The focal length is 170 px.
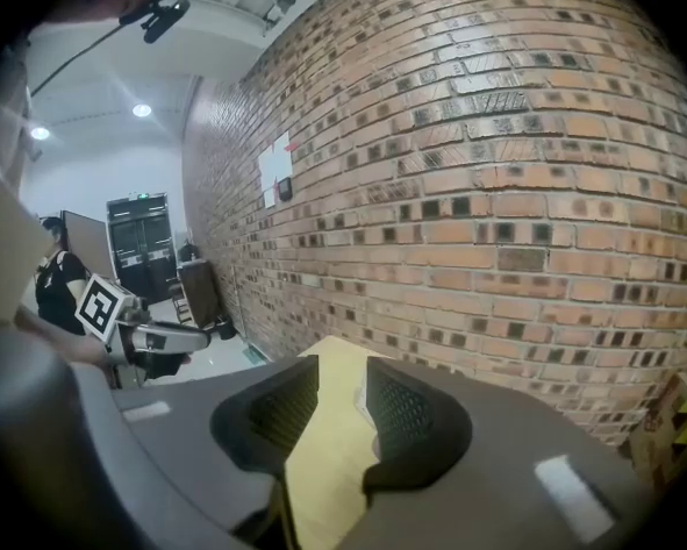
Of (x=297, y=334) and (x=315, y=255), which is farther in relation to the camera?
(x=297, y=334)

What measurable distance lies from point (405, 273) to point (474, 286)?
192 mm

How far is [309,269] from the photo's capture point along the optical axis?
76.9cm

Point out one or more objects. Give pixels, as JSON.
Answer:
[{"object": "tabletop", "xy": [323, 444]}]

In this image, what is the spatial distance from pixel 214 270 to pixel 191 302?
561 mm

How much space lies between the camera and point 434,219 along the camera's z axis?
15.92 inches

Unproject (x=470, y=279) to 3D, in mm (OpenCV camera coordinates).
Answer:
(317, 13, 385)

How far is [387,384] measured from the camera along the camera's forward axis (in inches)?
3.31

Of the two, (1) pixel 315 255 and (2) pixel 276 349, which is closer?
(1) pixel 315 255

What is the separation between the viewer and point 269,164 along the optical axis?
76.7 centimetres

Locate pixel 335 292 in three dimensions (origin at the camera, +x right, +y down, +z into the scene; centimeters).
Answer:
(-3.3, 7.0, 70.3)

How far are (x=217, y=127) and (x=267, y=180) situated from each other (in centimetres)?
131.5

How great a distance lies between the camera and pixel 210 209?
5.543 ft

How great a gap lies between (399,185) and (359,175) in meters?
0.136

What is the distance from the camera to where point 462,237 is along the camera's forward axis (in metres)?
0.373

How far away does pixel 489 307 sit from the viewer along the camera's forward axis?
36.6cm

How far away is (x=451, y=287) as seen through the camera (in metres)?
0.420

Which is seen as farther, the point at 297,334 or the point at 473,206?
the point at 297,334
